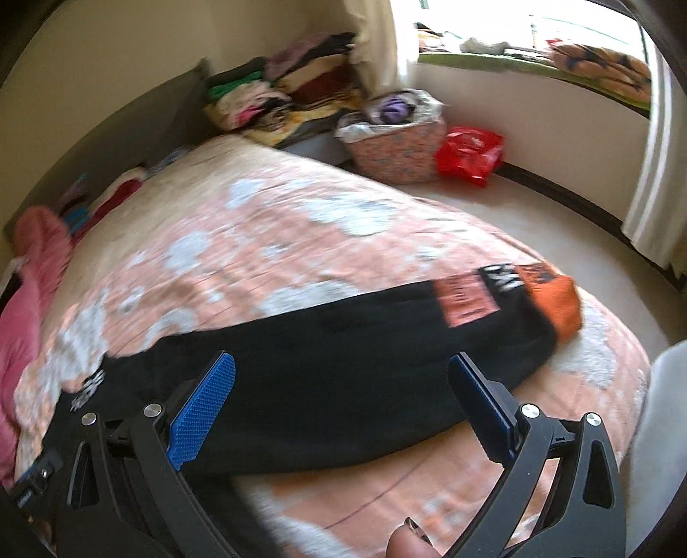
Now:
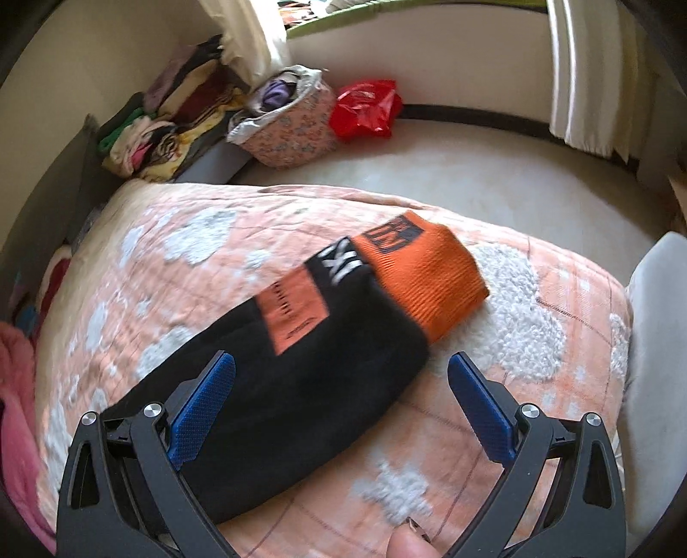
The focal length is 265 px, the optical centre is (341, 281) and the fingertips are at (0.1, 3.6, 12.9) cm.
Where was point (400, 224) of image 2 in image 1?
[540, 268]
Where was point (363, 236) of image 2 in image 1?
[520, 267]
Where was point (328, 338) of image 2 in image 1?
[493, 325]
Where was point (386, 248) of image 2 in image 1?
[535, 280]
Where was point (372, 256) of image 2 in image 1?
[527, 281]
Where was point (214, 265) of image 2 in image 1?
[381, 244]
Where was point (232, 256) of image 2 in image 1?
[401, 243]
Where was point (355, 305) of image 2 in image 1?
[517, 308]
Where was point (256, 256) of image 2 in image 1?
[427, 251]
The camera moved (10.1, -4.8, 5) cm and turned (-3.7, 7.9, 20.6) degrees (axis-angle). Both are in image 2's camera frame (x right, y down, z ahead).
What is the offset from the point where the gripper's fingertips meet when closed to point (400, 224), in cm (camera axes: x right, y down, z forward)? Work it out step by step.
Same point in image 1: (540, 268)
Lens distortion: too large to triangulate
Estimated depth ≈ 15.8 cm
Right of the camera ≈ 3.7 cm
Down from the camera ≈ -3.5 cm
From the fingertips = (right, down, depth) - fingertips = (3.7, -3.5, 15.8) - (0.1, 3.6, 12.9) = (3.6, -7.1, 2.9) cm
Would closing now pinch that exact spot? no
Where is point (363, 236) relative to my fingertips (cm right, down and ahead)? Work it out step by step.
Same point in image 1: (520, 267)
Lens distortion: too large to triangulate
Estimated depth ≈ 16.0 cm
Right of the camera = (x - centre x) * depth / focal length = (363 - 341) * 16.0 / 265 = 1.3 cm
Down from the camera = (y - centre y) * depth / focal length = (236 - 281) * 16.0 / 265 = -2.7 cm
From the fingertips = (right, down, depth) - fingertips = (1.3, -2.7, 16.0) - (0.1, 3.6, 12.9) = (1.2, -6.3, 3.1) cm
Would closing now pinch that exact spot? no
